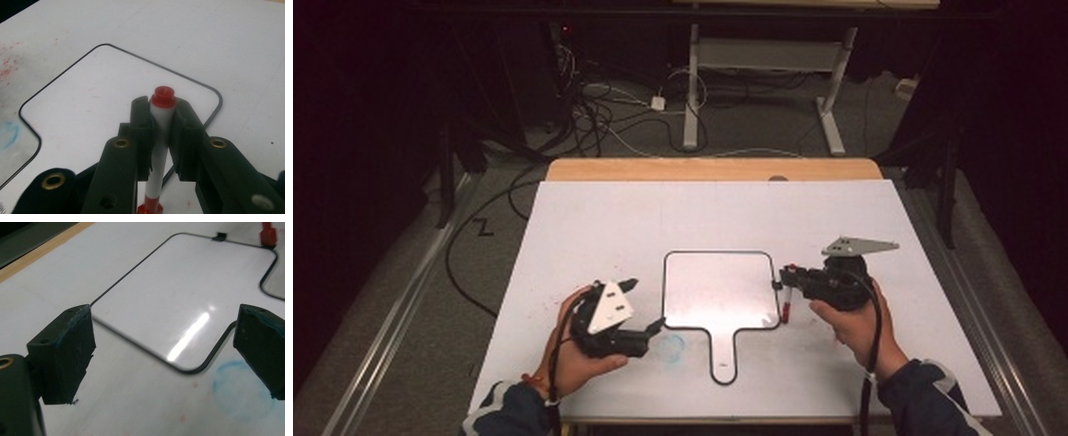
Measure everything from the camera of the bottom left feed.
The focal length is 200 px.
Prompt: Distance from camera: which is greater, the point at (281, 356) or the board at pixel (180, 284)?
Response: The board at pixel (180, 284) sits farther back.

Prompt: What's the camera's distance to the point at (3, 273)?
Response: It's about 0.41 m away.

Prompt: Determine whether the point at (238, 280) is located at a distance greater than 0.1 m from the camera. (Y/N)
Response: Y

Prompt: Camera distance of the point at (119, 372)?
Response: It's roughly 0.19 m from the lens.

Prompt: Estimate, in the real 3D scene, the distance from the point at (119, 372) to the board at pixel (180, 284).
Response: Somewhere around 0.13 m.

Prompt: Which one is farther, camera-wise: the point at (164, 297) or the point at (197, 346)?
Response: The more distant is the point at (164, 297).

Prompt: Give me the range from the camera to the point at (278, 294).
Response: I'd say 0.21 m.

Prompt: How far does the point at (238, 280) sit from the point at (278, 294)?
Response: Just about 0.04 m.

